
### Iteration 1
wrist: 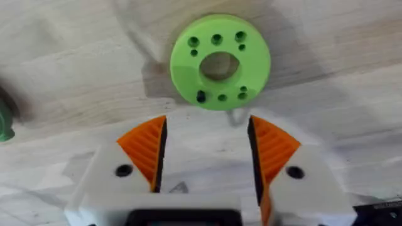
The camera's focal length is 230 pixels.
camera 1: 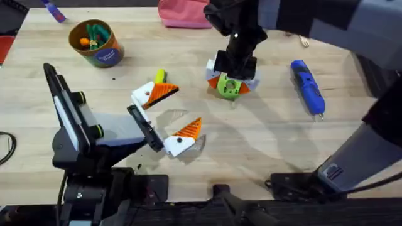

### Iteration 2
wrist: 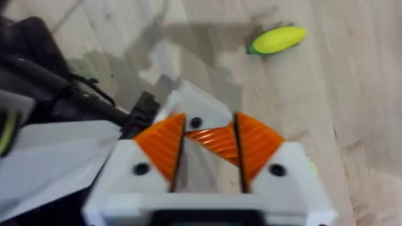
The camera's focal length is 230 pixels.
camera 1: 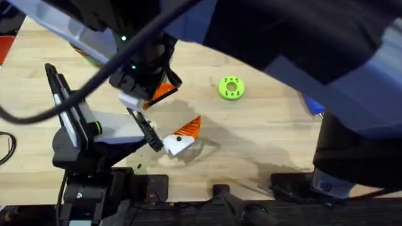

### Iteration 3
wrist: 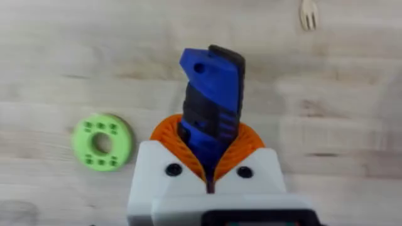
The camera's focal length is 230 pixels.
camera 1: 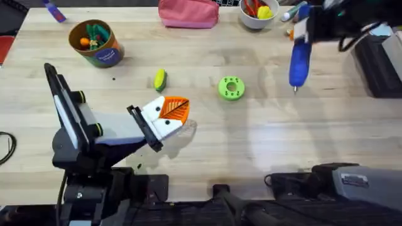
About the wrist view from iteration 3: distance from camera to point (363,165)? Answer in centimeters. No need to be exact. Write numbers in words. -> Thirty-six centimetres.
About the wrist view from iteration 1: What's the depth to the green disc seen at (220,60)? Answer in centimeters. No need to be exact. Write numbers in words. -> Twenty-two centimetres.
